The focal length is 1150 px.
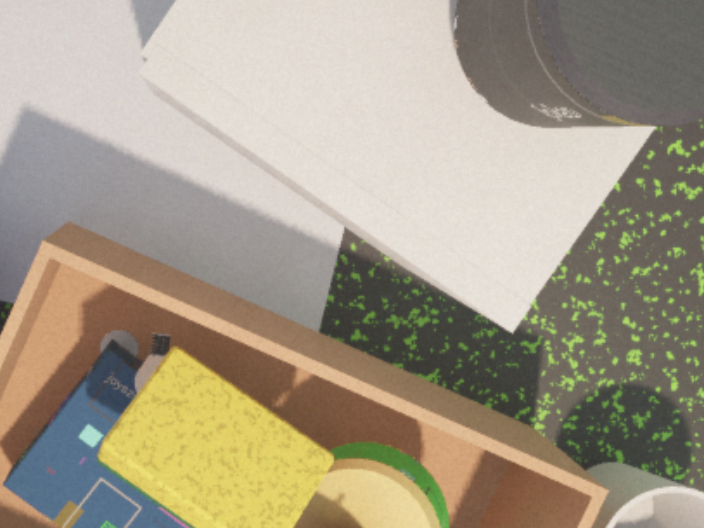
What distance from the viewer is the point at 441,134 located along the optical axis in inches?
17.12

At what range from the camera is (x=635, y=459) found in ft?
2.33

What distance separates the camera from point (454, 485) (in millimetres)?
690

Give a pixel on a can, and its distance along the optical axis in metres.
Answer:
(381,515), 0.600 metres

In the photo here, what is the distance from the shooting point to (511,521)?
655mm

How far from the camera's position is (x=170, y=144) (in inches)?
25.45

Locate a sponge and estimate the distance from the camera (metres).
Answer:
(215,459), 0.558 metres
